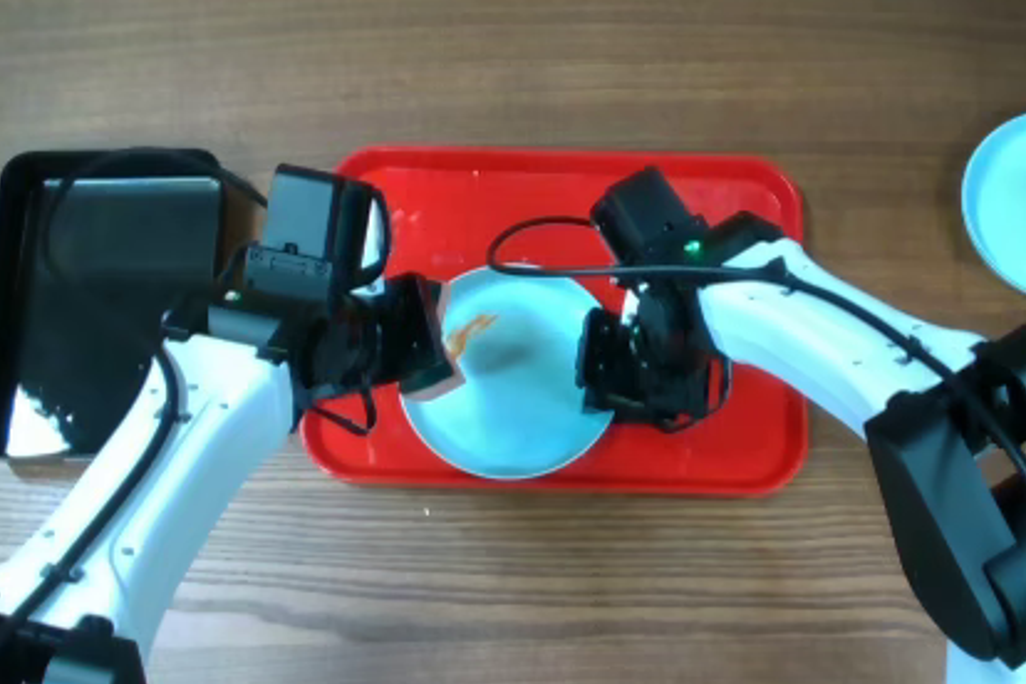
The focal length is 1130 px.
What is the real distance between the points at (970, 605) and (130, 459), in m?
0.369
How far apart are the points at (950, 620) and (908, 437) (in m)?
0.100
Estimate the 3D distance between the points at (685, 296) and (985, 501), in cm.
23.4
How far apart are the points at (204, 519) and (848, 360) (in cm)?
30.9
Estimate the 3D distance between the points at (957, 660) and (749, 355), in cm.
19.6
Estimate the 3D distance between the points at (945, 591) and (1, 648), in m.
0.394
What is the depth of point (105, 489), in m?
0.479
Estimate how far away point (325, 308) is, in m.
0.612
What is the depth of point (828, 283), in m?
0.596
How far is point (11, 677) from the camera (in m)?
0.455
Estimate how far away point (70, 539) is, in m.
0.457
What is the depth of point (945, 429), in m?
0.477
